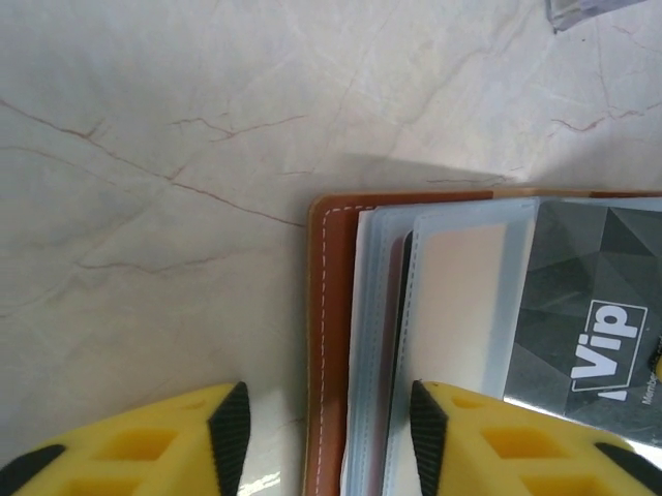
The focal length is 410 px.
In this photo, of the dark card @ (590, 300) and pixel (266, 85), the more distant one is the dark card @ (590, 300).
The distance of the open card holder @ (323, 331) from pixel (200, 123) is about five centimetres.
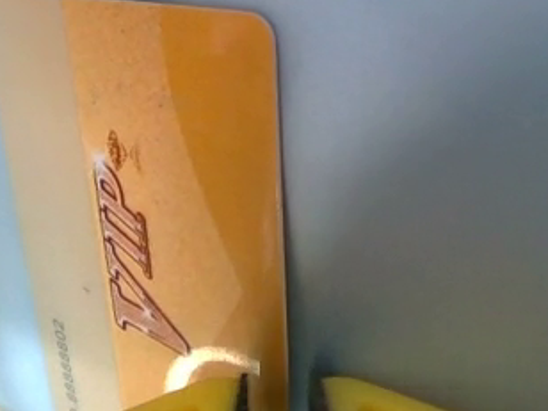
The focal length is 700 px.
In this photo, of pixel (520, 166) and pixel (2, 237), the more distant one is pixel (2, 237).
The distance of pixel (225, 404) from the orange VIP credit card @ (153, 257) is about three centimetres.
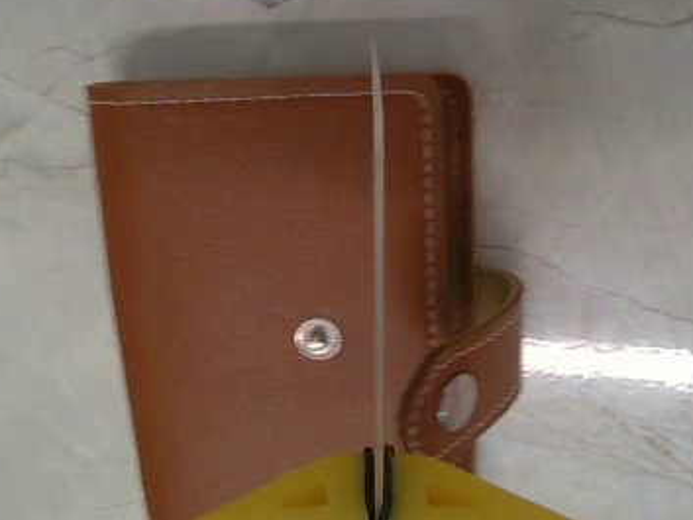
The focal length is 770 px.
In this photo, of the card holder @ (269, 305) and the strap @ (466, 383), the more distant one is the card holder.
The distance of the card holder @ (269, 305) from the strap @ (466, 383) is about four centimetres.
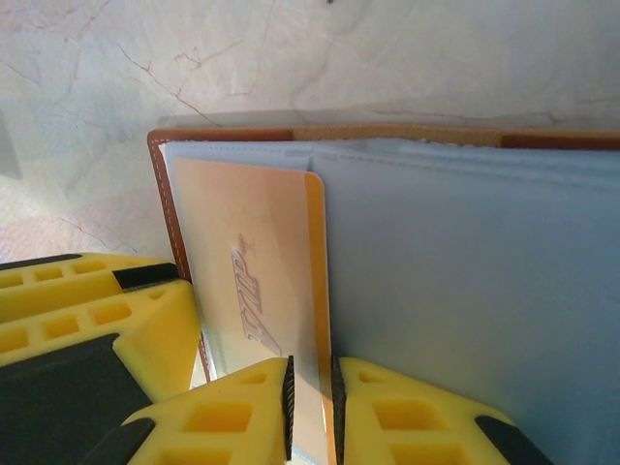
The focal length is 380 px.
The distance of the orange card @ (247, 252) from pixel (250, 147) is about three centimetres.
